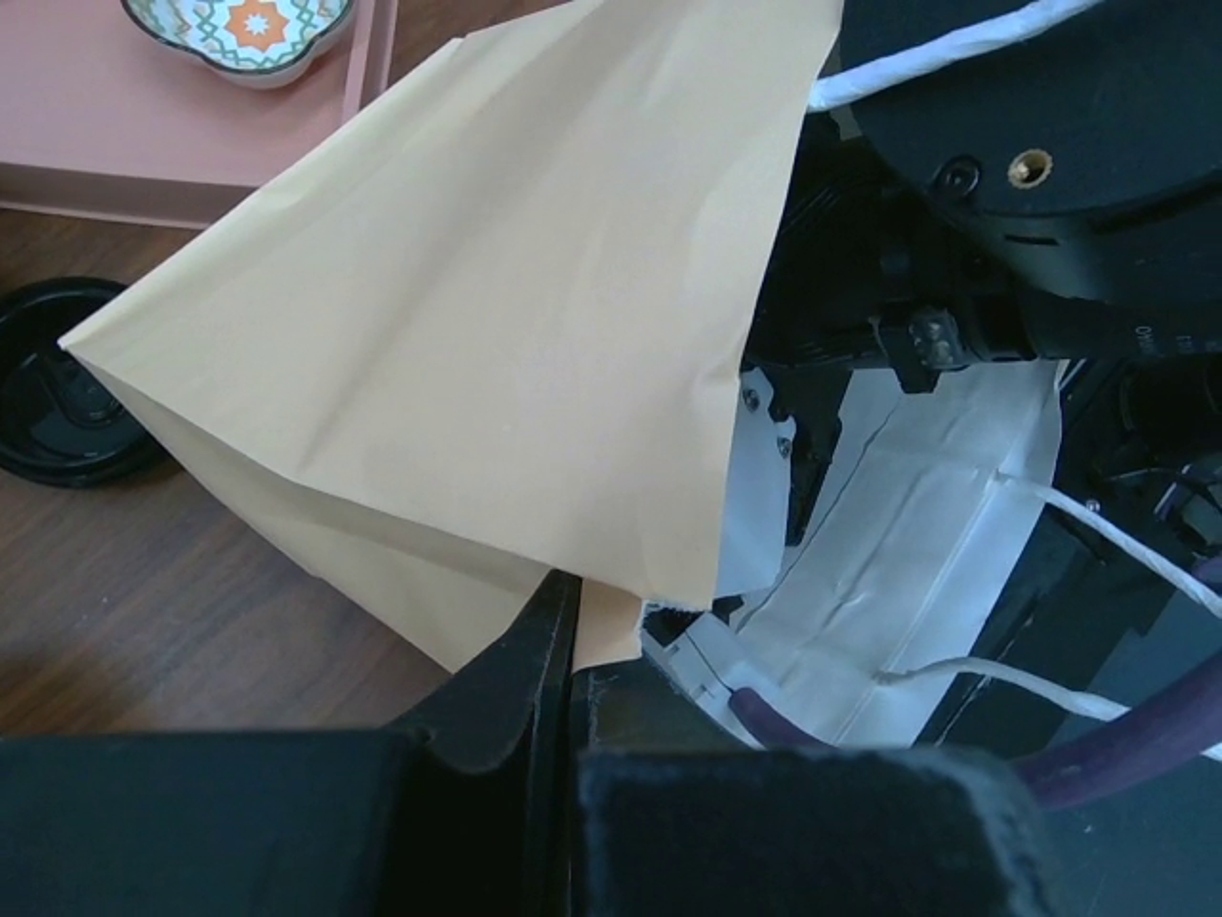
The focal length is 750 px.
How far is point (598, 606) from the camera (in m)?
0.120
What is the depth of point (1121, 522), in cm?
43.6
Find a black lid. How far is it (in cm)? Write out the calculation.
Position in the image: (65, 430)
Endpoints: (39, 283), (88, 483)
Span in pixels = √((88 − 39)² + (483 − 283)²) = 206 px
Actual span ≈ 8.9 cm
Distance = focal length × actual span ÷ span in pixels = 750 × 8.9 ÷ 206 = 32.4 cm
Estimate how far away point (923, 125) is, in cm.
9.1
